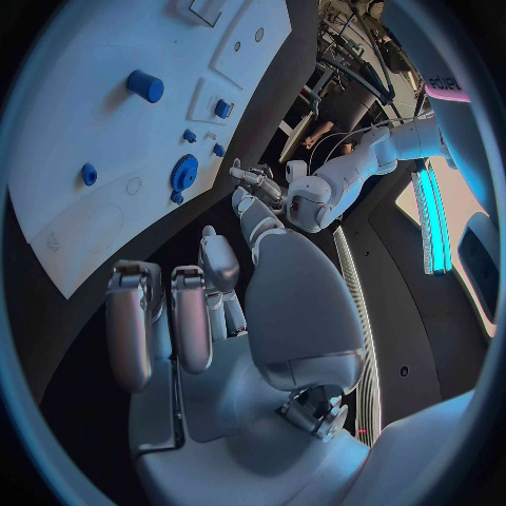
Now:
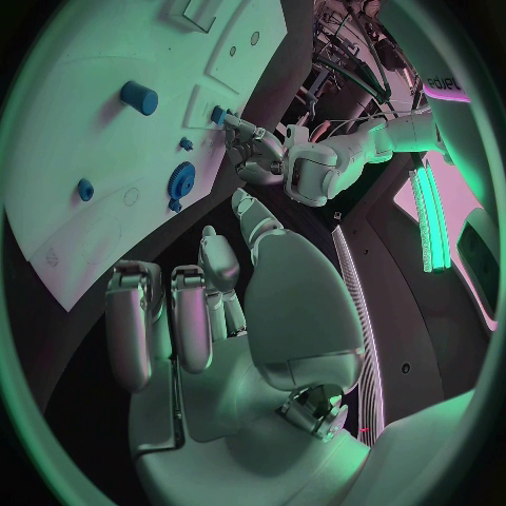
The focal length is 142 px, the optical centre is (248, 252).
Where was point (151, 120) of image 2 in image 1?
[156, 110]
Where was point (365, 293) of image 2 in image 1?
[365, 295]
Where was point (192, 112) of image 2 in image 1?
[196, 104]
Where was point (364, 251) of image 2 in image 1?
[365, 253]
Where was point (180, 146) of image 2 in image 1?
[184, 137]
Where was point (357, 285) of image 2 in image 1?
[358, 285]
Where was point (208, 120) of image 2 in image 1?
[211, 114]
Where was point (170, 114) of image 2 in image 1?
[174, 105]
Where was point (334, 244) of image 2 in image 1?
[335, 244]
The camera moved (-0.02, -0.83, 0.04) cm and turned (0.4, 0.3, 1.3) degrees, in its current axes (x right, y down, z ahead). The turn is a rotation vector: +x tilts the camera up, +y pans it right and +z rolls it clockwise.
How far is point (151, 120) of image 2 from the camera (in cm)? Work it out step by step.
In image 1: (156, 110)
Lens distortion: too large to triangulate
Depth ≈ 10.9 cm
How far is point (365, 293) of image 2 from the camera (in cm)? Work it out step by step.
In image 1: (365, 295)
Lens distortion: too large to triangulate
Depth ≈ 151.3 cm
